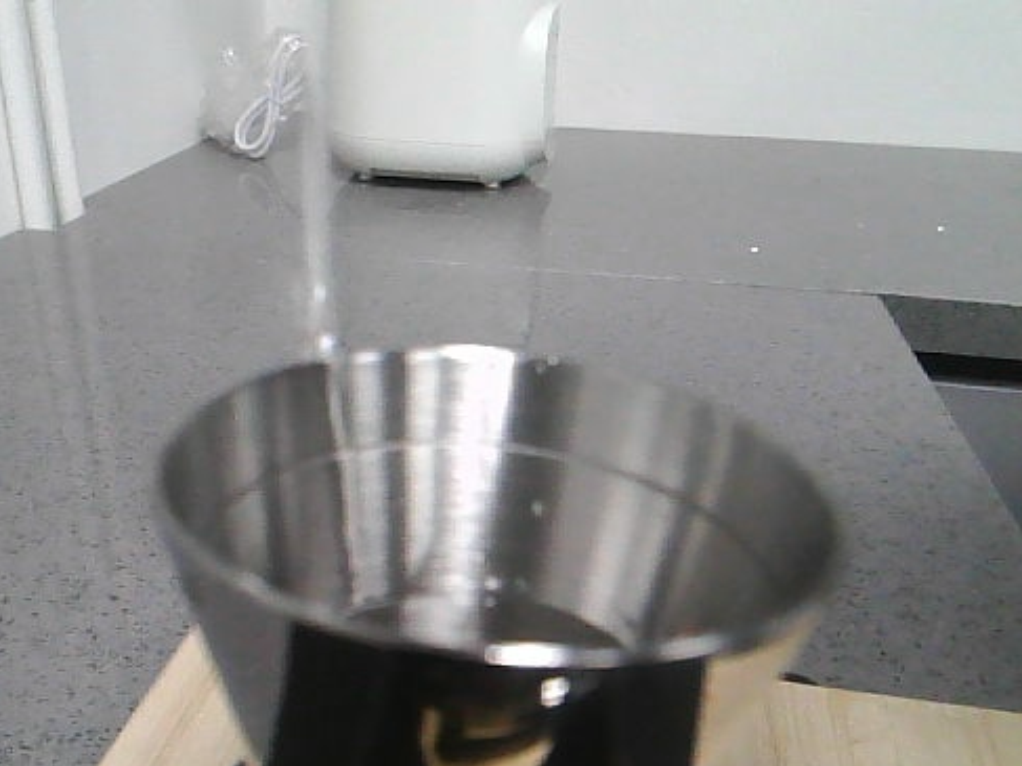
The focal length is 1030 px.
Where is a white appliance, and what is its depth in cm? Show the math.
Pixel: (441, 84)
Edge pixels: (328, 94), (550, 94)
Span in the image = 550 - 328 = 222 px
Real span: about 20.1 cm
Distance from the camera = focal length * real span / span in the image = 1030 * 20.1 / 222 = 93.3 cm
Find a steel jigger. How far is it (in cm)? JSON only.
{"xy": [494, 525], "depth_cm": 9.3}
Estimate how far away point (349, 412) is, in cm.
8.7
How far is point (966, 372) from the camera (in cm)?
73.6
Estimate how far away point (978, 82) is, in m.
1.16
